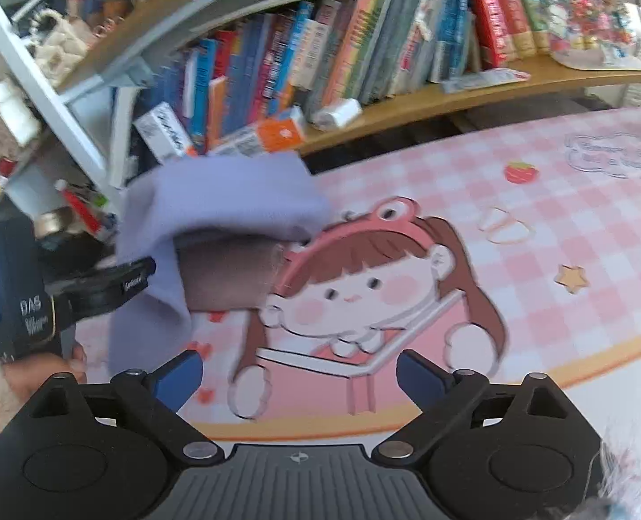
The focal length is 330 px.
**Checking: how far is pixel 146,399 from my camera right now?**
0.068 m

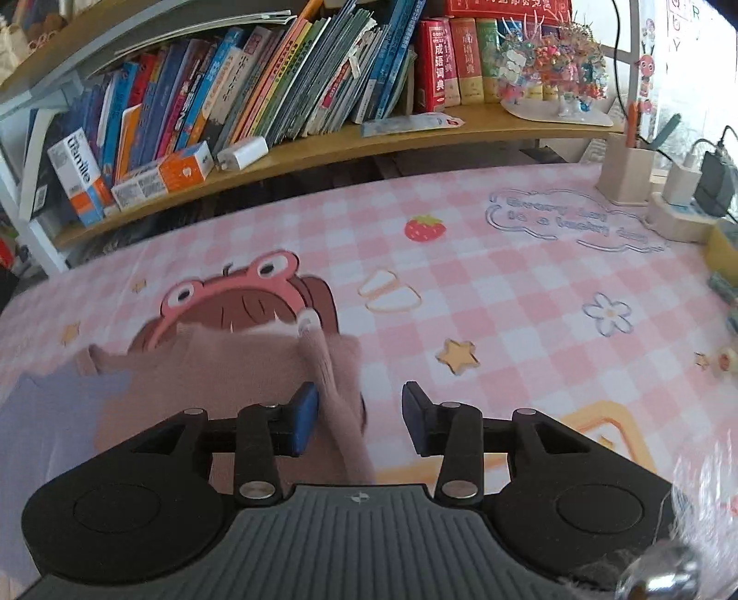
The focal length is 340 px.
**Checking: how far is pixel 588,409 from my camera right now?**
0.166 m

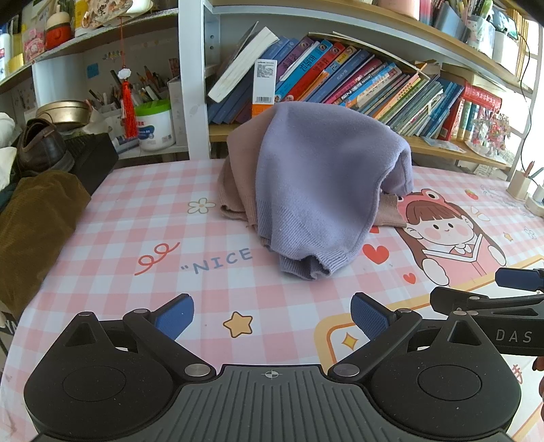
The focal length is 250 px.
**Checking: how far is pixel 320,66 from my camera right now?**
0.435 m

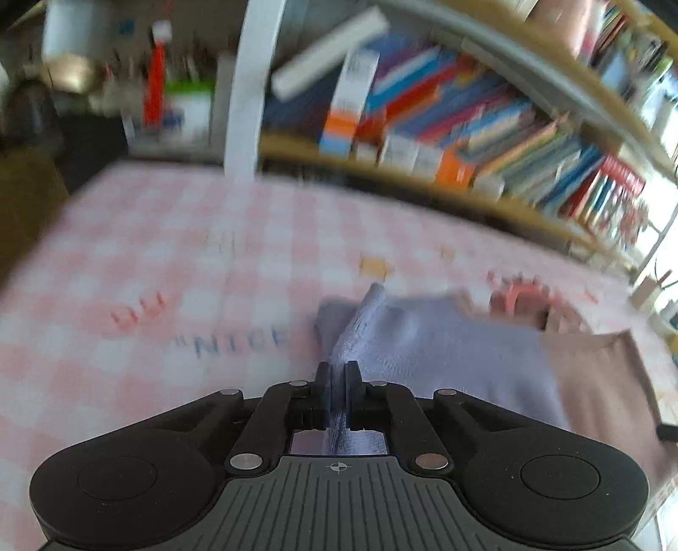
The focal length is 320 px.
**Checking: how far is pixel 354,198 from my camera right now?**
0.398 m

